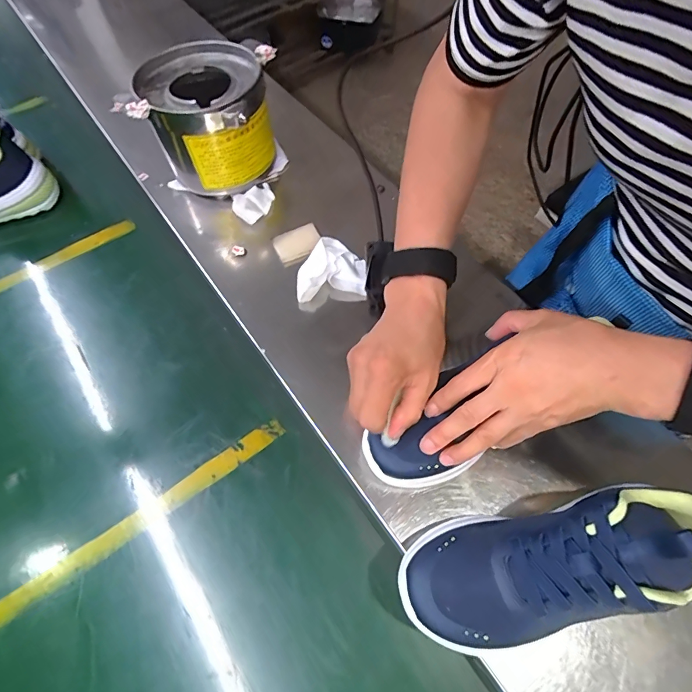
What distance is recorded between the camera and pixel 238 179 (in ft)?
1.59

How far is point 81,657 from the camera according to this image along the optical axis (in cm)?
31.9

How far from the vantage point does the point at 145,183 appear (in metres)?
0.52

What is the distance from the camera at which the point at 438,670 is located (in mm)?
314

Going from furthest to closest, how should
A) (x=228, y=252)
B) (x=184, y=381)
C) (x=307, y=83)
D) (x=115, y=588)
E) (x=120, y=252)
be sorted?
(x=307, y=83) > (x=120, y=252) > (x=228, y=252) > (x=184, y=381) > (x=115, y=588)

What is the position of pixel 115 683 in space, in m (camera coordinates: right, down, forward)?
(-0.179, 0.262, 0.310)

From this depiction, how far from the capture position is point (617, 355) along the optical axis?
0.26 meters

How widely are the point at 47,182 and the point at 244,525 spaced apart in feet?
1.69

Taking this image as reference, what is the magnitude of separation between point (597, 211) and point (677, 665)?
1.205ft

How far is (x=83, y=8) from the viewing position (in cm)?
94.6

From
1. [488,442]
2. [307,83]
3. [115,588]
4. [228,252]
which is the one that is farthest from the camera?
[307,83]

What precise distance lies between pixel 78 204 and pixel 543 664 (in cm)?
73.1

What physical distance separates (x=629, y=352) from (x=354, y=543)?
0.860ft

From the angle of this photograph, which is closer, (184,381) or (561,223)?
(184,381)

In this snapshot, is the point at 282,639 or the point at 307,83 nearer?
the point at 282,639

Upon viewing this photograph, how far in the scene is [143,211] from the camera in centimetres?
59.2

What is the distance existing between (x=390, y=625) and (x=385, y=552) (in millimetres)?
53

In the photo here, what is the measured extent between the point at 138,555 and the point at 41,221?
0.47 meters

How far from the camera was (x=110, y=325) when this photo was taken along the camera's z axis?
1.519 feet

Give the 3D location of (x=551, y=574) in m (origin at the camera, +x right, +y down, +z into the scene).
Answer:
(0.131, 0.145, 0.255)

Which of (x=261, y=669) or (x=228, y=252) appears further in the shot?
(x=228, y=252)

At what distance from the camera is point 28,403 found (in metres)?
0.42

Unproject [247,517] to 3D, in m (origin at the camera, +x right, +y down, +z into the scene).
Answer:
(-0.088, 0.154, 0.360)
